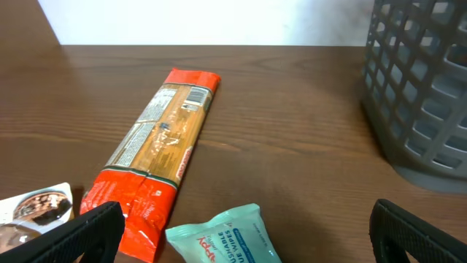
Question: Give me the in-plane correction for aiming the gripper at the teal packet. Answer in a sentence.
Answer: It needs 0.3cm left and 8.0cm down.

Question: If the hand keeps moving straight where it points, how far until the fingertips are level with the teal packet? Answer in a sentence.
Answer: I'd say 5.4cm.

